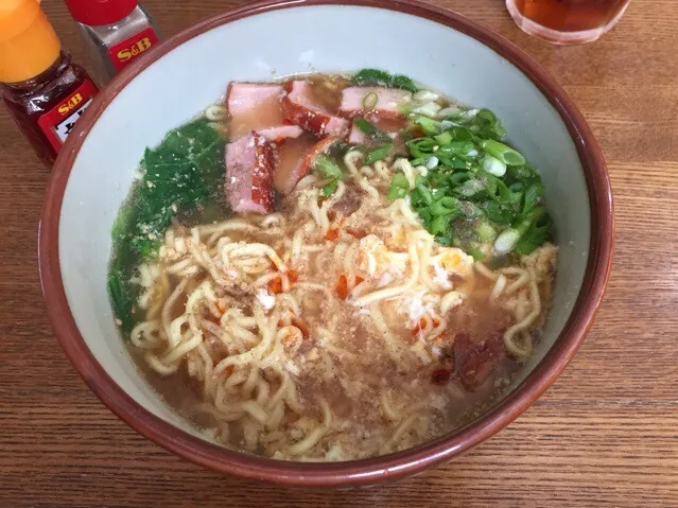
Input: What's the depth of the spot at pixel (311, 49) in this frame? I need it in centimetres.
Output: The spot at pixel (311, 49) is at a depth of 37.4 cm.
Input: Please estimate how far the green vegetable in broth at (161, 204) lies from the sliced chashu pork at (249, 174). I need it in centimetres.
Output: The sliced chashu pork at (249, 174) lies at a distance from the green vegetable in broth at (161, 204) of about 3.4 cm.
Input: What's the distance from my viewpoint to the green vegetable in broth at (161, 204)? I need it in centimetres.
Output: The green vegetable in broth at (161, 204) has a depth from the camera of 35.3 cm.
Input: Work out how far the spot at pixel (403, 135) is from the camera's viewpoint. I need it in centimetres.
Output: The range from the camera to the spot at pixel (403, 135) is 37.0 cm.
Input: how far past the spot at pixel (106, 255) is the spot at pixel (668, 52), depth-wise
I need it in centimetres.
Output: From the viewpoint, the spot at pixel (668, 52) is farther than the spot at pixel (106, 255) by approximately 6.2 cm.
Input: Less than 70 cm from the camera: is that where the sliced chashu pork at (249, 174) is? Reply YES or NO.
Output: YES
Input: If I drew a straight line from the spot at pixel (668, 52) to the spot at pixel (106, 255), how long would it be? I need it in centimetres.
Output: Between the spot at pixel (668, 52) and the spot at pixel (106, 255), the distance is 24.1 cm.
